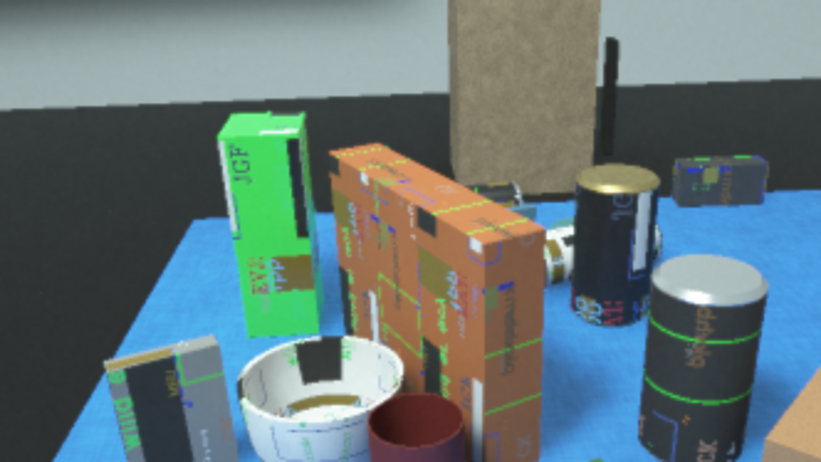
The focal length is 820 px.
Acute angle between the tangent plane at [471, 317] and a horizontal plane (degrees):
90
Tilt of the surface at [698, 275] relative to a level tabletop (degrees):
0
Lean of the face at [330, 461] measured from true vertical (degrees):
11
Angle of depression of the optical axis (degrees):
21
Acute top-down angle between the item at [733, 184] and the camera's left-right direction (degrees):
1
